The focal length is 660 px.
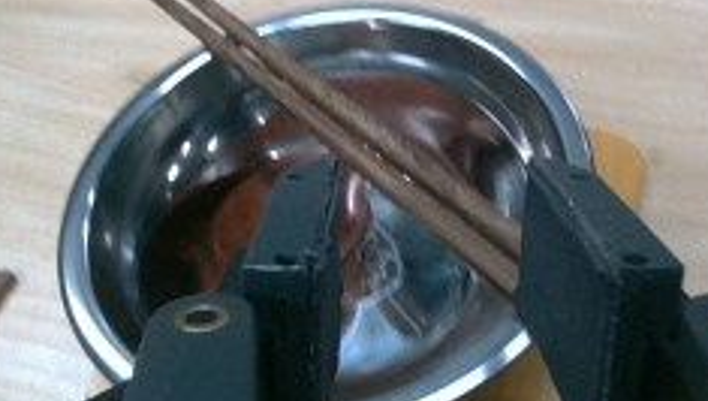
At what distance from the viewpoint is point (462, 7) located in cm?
27.5

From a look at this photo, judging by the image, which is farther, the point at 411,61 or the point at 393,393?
the point at 411,61

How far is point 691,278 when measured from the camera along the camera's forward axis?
187 millimetres

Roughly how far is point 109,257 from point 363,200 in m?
0.07

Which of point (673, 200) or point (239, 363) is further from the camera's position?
point (673, 200)

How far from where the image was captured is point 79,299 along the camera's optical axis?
15.7 centimetres

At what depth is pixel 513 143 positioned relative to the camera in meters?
0.18

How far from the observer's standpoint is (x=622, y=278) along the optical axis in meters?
0.07

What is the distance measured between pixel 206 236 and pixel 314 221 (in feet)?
0.37

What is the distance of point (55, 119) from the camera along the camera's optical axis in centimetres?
27.4

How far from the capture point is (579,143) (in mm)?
159

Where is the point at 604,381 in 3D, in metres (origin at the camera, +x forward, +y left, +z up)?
(0.076, -0.029, -0.021)

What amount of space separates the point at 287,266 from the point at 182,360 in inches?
0.65

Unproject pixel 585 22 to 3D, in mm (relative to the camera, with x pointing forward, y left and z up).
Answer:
(257, -94, 72)

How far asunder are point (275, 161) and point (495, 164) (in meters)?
0.07

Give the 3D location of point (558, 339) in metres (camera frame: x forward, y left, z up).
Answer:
(0.087, -0.027, -0.018)

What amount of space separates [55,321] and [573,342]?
18.3 centimetres

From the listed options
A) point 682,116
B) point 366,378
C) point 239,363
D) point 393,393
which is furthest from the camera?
point 682,116

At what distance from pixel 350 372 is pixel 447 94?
86 mm

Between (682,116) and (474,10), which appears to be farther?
(474,10)

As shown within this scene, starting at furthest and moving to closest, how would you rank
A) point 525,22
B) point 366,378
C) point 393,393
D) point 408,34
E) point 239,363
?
point 525,22
point 408,34
point 366,378
point 393,393
point 239,363

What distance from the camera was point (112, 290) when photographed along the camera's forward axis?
0.17 metres

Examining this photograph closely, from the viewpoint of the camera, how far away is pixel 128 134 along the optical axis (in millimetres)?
190
